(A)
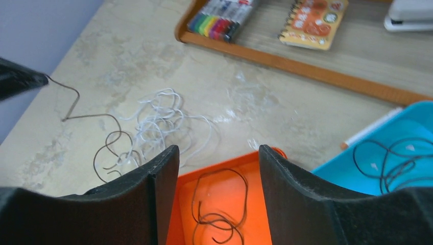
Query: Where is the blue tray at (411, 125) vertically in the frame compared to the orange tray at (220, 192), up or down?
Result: up
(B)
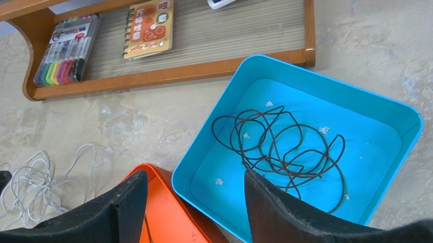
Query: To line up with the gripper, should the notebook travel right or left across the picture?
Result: right
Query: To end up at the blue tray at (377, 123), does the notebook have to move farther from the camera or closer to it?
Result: closer
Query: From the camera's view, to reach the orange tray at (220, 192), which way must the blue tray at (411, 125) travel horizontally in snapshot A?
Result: left
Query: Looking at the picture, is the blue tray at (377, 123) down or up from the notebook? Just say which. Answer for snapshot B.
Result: down
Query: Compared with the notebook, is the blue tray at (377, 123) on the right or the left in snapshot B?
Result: right
